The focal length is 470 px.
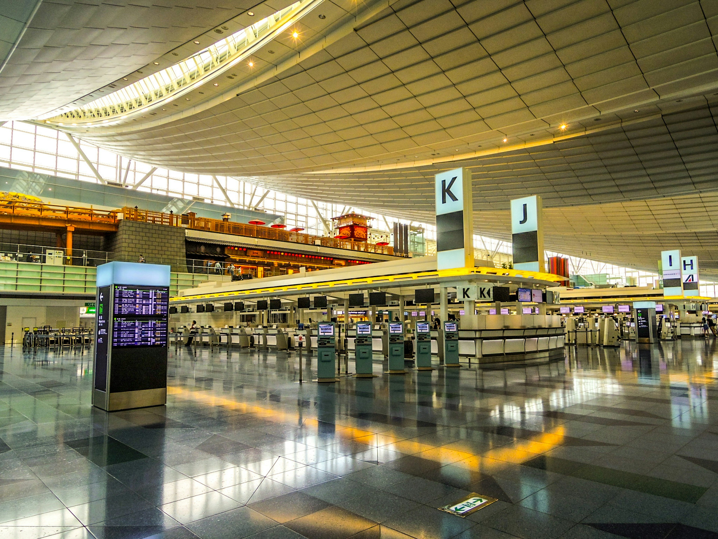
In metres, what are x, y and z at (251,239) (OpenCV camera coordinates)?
(-9.84, -2.72, 42.91)

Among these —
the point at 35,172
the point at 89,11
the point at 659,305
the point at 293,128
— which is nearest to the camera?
the point at 89,11

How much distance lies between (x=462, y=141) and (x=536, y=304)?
11.1 meters

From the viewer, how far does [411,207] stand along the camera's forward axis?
140ft

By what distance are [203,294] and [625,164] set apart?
26587 millimetres

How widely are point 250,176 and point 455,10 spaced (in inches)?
1095

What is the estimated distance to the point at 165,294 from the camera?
8.23 metres

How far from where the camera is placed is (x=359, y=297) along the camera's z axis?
19.7 metres

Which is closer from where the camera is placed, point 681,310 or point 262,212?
point 681,310

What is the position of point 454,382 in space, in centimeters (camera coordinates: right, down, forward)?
(218, 258, 1076)

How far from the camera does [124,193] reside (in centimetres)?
4225

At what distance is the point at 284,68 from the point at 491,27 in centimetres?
878

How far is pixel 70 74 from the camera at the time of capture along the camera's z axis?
14.0m

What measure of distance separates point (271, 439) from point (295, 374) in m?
7.37

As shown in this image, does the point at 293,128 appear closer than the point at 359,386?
No

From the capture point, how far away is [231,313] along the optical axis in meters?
31.2

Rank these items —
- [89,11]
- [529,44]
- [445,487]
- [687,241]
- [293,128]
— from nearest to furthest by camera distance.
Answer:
[445,487] < [89,11] < [529,44] < [293,128] < [687,241]

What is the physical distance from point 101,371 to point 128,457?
349cm

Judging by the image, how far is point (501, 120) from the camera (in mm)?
21859

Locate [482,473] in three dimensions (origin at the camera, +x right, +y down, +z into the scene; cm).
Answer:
(111, 183, 421)

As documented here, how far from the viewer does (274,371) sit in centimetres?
1343

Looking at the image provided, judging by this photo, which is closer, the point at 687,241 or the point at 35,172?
the point at 35,172

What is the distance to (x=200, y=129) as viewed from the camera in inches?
1103
